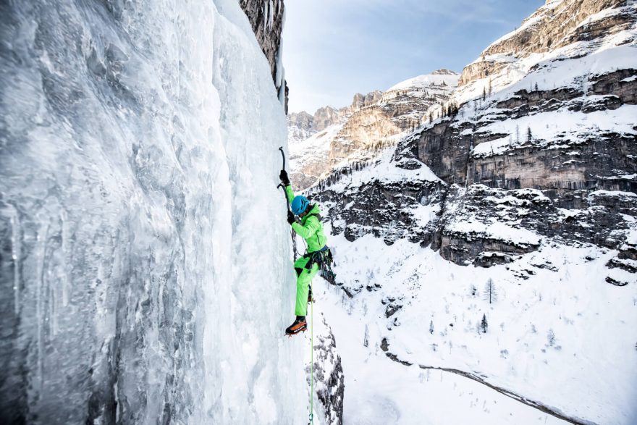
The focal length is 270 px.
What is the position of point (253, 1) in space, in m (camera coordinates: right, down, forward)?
(-1.42, -4.61, 5.96)

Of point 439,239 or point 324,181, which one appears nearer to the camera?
point 439,239

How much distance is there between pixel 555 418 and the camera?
16844mm

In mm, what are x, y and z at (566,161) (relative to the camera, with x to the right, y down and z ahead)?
(32211, -6583, 35406)

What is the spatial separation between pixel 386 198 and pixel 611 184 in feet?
99.6

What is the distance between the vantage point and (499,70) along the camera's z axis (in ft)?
223

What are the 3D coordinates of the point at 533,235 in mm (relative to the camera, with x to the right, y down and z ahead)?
(26769, 2879, 33875)

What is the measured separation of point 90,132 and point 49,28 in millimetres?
437

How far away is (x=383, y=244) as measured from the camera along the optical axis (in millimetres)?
47625

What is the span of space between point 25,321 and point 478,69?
95.9 meters

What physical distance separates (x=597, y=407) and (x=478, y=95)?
2155 inches

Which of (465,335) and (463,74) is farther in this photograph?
(463,74)

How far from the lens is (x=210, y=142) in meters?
2.62

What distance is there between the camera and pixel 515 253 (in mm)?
33594

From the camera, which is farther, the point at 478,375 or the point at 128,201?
the point at 478,375

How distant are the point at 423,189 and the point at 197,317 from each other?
2028 inches

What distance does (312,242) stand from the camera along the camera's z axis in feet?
13.7

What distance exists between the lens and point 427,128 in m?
54.0

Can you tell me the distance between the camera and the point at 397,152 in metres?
60.4

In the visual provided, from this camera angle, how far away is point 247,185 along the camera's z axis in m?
3.44

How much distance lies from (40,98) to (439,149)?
184 feet

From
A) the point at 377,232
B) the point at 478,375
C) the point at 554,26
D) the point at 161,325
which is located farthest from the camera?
the point at 554,26

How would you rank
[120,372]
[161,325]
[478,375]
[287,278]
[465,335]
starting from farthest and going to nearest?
[465,335], [478,375], [287,278], [161,325], [120,372]
